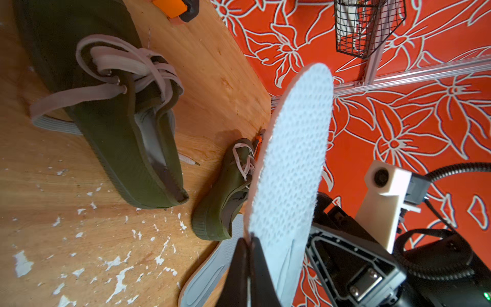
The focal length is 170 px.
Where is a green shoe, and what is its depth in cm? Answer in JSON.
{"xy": [219, 207], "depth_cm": 30.8}
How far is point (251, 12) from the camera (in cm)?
46.8
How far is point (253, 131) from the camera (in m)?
0.607
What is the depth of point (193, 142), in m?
0.338
